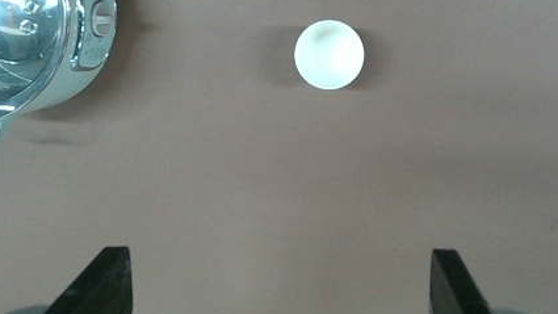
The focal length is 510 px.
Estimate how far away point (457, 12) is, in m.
0.637
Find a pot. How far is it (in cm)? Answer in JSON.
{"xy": [3, 9], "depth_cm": 59.4}
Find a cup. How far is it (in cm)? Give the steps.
Location: (330, 46)
Endpoints: (294, 54), (364, 54)
Size in pixels = 364 - 294 = 70 px
True size ≈ 7.7 cm
Depth = focal length × true size / size in pixels = 510 × 7.7 / 70 = 56.1 cm
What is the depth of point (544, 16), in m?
0.633
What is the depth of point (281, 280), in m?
0.695
